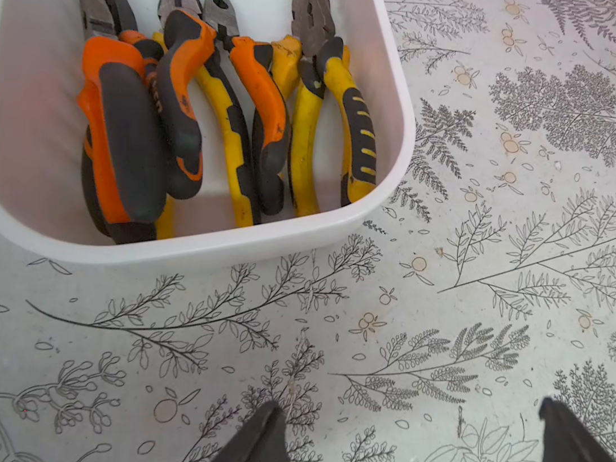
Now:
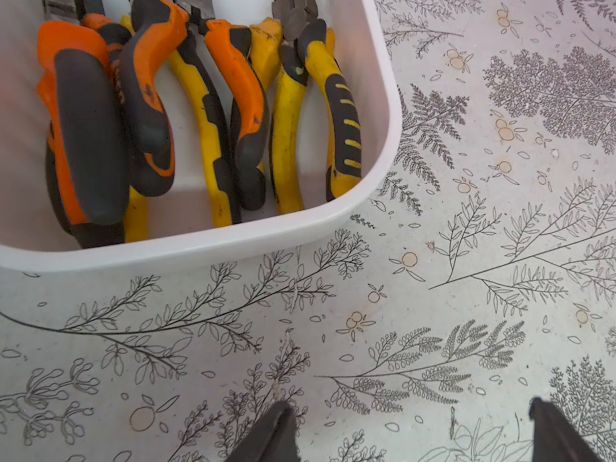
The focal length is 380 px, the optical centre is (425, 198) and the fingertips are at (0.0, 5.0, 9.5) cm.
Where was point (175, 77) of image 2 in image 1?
[201, 89]
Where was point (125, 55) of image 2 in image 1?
[161, 68]
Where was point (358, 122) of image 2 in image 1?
[373, 133]
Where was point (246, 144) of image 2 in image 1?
[270, 151]
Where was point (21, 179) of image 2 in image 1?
[60, 181]
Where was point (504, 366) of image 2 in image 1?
[509, 368]
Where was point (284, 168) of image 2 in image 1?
[302, 175]
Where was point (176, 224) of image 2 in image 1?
[201, 225]
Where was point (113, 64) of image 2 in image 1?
[149, 77]
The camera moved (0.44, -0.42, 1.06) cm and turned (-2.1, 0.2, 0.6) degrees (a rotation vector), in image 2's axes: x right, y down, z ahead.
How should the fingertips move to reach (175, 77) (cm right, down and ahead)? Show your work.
Same point in image 1: (201, 89)
Lens distortion: small
With the camera's turn undone = (201, 89) rotated by (2.1, -0.2, -0.6) degrees = (195, 76)
Parallax in x = 195 − 175 = 20 px
Pixels from centre = 195 − 425 = -230 px
Depth = (focal length × move right − pixels from centre × move ahead) ÷ parallax = (380 × 0.44 − (-230) × 1.06) ÷ 20 = (167.2 − (-243.8)) ÷ 20 = 411 ÷ 20 = 20.6 cm
Right of the camera ≈ -13.5 cm
Down from the camera ≈ -6.2 cm
From the fingertips = (right, down, depth) − fingertips = (-13.5, -6.2, 20.6) − (0.0, 5.0, 9.5) = (-13.5, -11.2, 11.1) cm
Between the fingers? no
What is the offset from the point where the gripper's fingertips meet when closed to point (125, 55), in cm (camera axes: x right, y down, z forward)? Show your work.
Same point in image 1: (161, 68)
Lens distortion: small
With the camera's turn undone = (161, 68) rotated by (2.1, -0.2, -0.6) degrees = (154, 55)
Parallax in x = 154 − 125 = 29 px
Pixels from centre = 154 − 425 = -271 px
Depth = (focal length × move right − pixels from centre × move ahead) ÷ parallax = (380 × 0.44 − (-271) × 1.06) ÷ 29 = (167.2 − (-287.26)) ÷ 29 = 454.46 ÷ 29 = 15.7 cm
Right of the camera ≈ -12.4 cm
Down from the camera ≈ -5.6 cm
From the fingertips = (right, down, depth) − fingertips = (-12.4, -5.6, 15.7) − (0.0, 5.0, 9.5) = (-12.4, -10.6, 6.2) cm
Between the fingers? no
